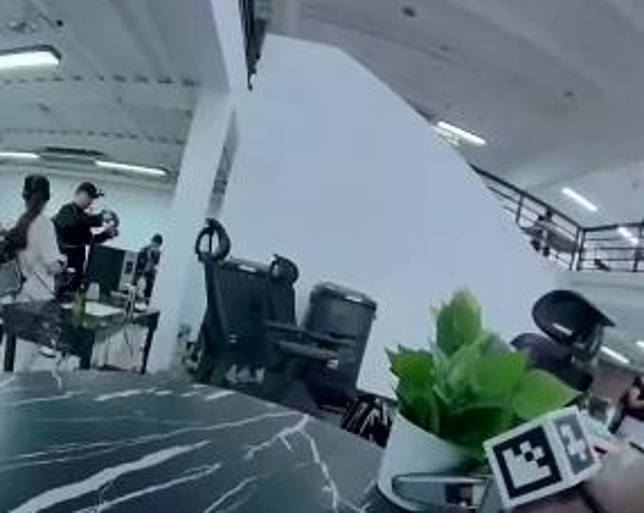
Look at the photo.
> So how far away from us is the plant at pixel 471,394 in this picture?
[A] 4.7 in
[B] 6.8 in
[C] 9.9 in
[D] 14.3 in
D
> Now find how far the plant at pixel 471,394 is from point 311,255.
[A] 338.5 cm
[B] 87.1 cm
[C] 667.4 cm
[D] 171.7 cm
A
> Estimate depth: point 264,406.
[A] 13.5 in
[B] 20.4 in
B
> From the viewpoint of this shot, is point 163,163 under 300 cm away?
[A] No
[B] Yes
A
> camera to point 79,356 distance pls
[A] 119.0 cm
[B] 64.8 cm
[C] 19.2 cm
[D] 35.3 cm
A
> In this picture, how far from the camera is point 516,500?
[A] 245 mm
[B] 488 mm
A
